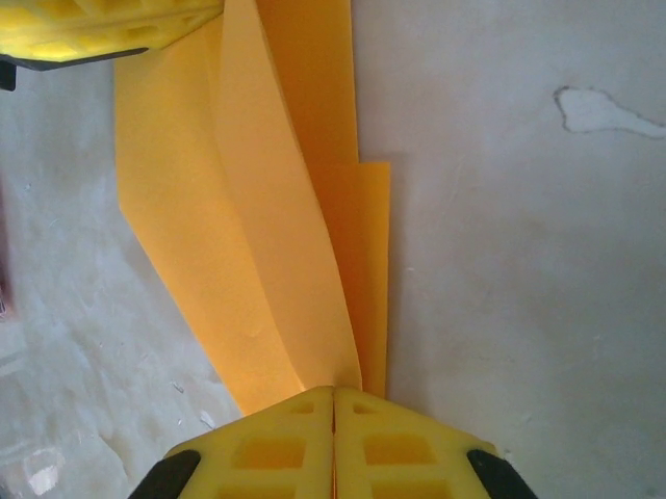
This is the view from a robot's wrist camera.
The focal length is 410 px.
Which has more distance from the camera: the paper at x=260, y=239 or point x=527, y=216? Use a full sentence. Of point x=527, y=216 and the paper at x=260, y=239, the more remote from the camera is the paper at x=260, y=239.
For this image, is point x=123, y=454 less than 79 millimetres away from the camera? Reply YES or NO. NO.
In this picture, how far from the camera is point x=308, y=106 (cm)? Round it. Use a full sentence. Measured from the camera, point x=308, y=106 is 9 centimetres away.
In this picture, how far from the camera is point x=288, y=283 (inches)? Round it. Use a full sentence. Measured from the camera, point x=288, y=283 is 4 inches away.
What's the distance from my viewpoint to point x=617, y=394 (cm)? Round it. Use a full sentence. From the lens, point x=617, y=394 is about 6 centimetres away.
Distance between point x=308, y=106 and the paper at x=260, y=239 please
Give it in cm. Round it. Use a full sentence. The real-world distance between point x=308, y=106 and the paper at x=260, y=239 is approximately 3 centimetres.
